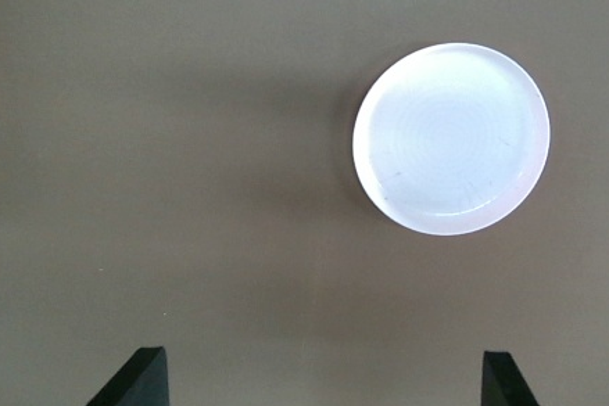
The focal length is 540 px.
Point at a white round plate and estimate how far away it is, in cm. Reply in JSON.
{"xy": [452, 124], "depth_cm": 50.5}
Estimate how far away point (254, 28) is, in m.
0.474
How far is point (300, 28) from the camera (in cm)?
47.6
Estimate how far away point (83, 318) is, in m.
0.552
